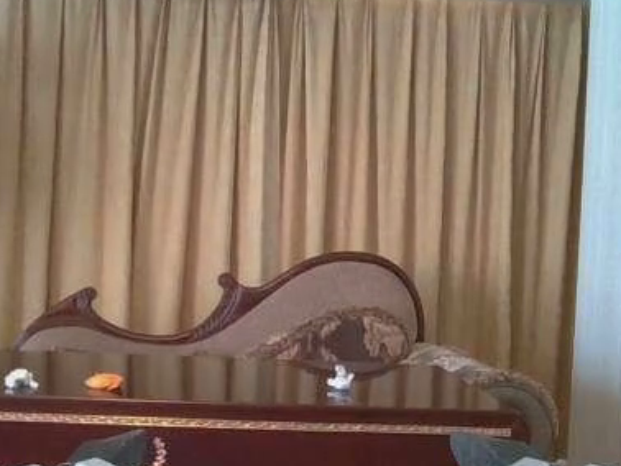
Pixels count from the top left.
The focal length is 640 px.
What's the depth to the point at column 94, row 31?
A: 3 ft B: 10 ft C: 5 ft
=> B
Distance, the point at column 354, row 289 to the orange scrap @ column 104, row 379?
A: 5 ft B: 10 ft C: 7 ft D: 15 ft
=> A
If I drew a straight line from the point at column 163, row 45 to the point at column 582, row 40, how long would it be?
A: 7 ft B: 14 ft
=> A
